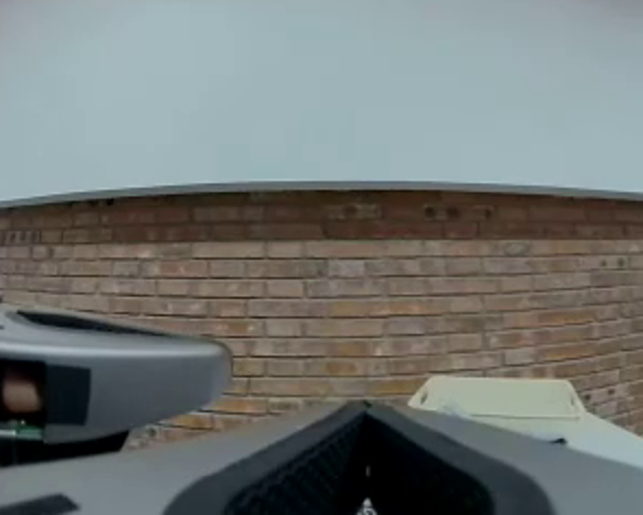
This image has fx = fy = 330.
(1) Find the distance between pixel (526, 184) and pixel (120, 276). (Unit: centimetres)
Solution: around 127.0 cm
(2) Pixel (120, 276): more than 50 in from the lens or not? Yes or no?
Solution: no
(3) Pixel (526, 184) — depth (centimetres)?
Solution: around 79.1 cm
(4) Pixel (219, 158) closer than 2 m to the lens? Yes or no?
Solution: yes
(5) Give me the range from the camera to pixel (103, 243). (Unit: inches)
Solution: around 40.8 in
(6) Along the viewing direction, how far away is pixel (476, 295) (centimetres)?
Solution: around 90.9 cm
